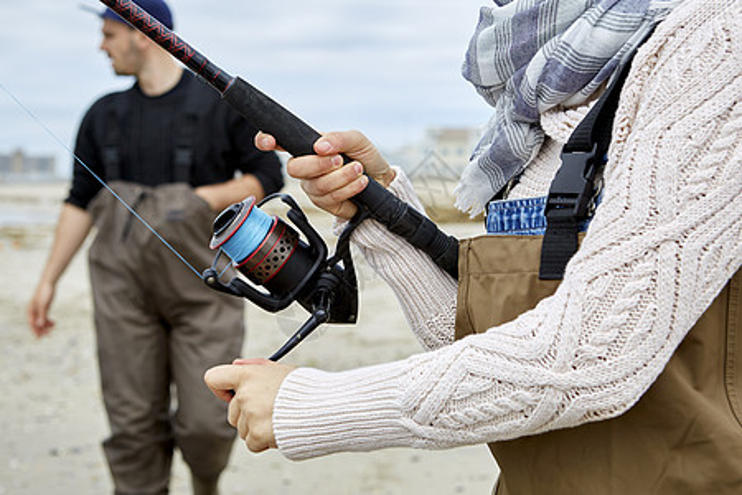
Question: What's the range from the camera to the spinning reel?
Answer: roughly 1.25 meters

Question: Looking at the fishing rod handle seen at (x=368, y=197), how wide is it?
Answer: roughly 0.04 meters

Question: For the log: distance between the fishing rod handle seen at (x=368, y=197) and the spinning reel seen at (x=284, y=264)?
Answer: roughly 0.10 meters

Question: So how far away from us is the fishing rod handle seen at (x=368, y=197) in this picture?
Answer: roughly 1.23 meters

